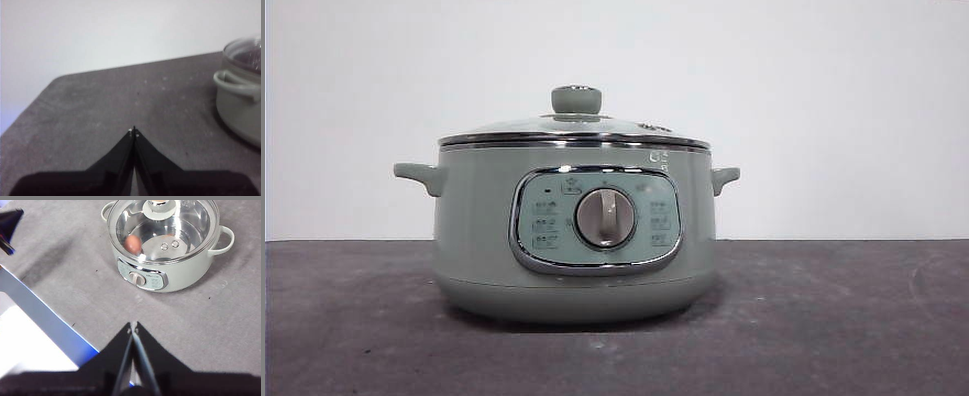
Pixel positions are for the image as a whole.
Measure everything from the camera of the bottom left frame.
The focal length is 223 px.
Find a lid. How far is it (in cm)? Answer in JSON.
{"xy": [189, 203], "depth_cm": 51.8}
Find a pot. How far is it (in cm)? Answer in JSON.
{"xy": [169, 273], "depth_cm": 45.0}
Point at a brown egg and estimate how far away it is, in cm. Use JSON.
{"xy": [133, 243], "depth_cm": 57.0}
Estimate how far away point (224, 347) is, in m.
0.46
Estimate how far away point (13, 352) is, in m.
0.52
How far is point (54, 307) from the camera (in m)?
0.56
